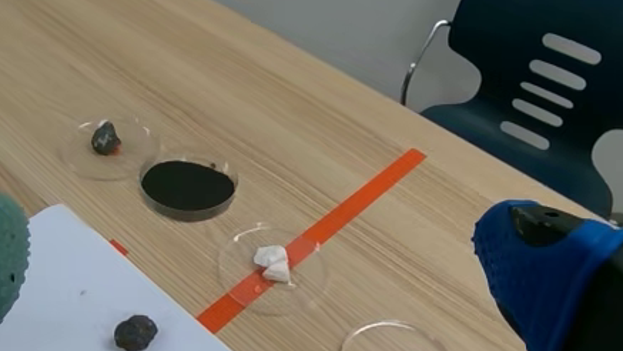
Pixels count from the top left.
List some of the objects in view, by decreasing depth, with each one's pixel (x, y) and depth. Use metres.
clear petri dish: [140, 144], 0.546 m
dark rock: [106, 140], 0.517 m
petri dish with black powder: [187, 186], 0.511 m
clear petri dish: [310, 273], 0.468 m
white stone: [265, 257], 0.457 m
white stone: [278, 271], 0.449 m

